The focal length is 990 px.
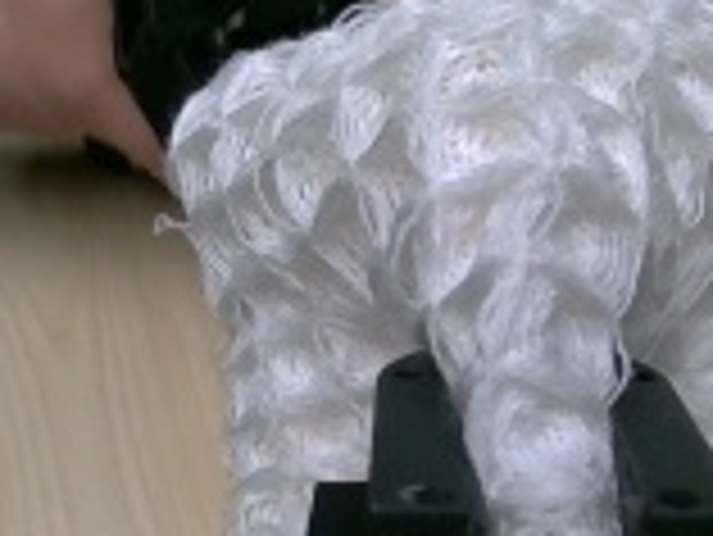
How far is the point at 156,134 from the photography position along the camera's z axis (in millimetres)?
308

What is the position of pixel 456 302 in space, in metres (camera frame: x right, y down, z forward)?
(0.009, 0.003, 0.090)

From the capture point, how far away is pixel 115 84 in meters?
0.310

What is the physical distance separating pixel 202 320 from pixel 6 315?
0.066m

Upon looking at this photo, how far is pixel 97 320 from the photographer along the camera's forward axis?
33.6cm

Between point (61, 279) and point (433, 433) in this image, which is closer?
point (433, 433)

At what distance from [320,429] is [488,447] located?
42 mm

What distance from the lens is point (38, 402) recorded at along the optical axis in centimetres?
31.2

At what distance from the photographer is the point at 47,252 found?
1.181 ft

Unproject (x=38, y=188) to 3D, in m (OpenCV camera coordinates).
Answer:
(-0.120, -0.029, 0.385)

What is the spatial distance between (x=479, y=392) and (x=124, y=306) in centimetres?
26.9

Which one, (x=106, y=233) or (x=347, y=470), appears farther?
(x=106, y=233)

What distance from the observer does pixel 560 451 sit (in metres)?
0.081

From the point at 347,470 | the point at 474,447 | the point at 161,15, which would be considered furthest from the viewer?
the point at 161,15

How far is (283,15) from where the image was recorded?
29.0 cm

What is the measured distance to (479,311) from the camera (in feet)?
0.293

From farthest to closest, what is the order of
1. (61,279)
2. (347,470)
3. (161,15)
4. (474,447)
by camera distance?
1. (61,279)
2. (161,15)
3. (347,470)
4. (474,447)

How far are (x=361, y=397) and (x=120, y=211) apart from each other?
27.3 cm

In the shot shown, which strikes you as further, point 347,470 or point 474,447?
point 347,470

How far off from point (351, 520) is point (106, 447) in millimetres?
231

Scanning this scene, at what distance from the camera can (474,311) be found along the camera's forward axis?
90 mm

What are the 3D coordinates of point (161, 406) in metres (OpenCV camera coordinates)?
(-0.060, 0.044, 0.309)

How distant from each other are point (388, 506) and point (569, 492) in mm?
16
